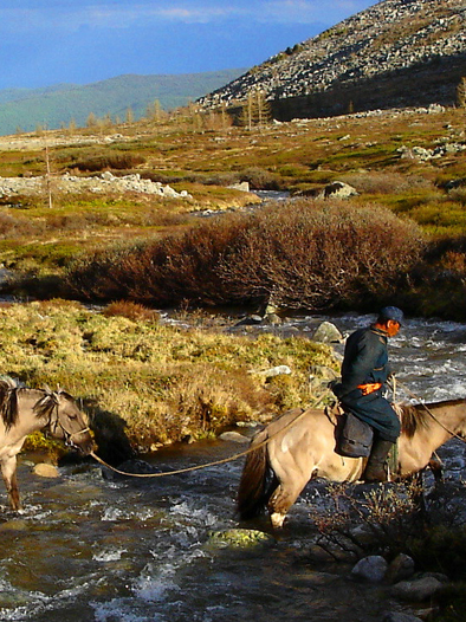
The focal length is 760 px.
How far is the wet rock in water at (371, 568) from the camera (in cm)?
703.1
